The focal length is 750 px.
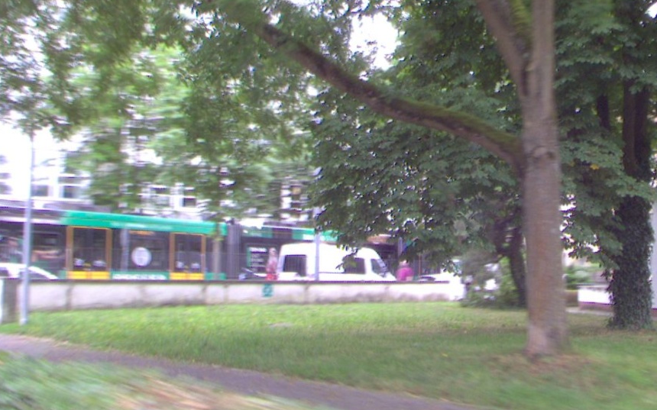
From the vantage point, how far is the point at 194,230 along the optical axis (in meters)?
31.6

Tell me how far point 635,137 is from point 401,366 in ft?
31.5

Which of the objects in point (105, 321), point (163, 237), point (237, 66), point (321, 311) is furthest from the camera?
point (163, 237)

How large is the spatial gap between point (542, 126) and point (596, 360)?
2733mm

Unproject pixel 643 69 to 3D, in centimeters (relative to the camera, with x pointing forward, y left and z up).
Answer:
(1312, -570, 236)

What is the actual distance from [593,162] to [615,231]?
124 inches

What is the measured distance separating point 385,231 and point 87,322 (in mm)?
5885

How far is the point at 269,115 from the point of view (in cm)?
1429

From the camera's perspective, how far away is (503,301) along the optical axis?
954 inches

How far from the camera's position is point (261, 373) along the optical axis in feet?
28.5

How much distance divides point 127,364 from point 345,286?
1619 centimetres

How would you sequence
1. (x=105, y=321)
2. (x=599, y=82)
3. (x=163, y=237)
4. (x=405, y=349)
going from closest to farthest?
1. (x=405, y=349)
2. (x=599, y=82)
3. (x=105, y=321)
4. (x=163, y=237)

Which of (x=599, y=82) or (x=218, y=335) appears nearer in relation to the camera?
(x=218, y=335)

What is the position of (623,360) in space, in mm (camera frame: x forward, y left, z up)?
(8799, -3611, -1832)

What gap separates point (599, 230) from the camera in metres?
13.6

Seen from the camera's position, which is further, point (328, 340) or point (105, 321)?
point (105, 321)

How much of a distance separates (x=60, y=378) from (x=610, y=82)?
11.9 m

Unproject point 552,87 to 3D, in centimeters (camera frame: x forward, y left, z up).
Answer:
(872, -266, 134)

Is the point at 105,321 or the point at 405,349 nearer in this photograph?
the point at 405,349

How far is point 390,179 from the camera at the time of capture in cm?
1311

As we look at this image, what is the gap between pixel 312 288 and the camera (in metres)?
24.4

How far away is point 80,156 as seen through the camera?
4509cm

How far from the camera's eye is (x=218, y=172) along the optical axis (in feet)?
89.0
